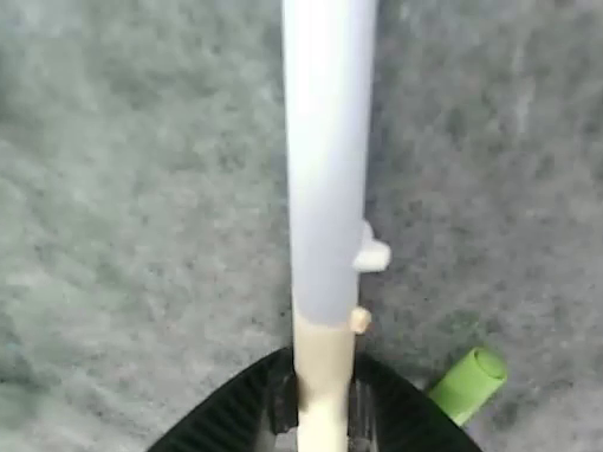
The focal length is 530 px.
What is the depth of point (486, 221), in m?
0.089
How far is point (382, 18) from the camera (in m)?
0.071
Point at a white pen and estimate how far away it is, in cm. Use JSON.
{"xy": [325, 178], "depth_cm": 7.7}
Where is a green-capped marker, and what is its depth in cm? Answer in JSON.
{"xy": [465, 383], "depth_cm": 10.8}
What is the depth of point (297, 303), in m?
0.097
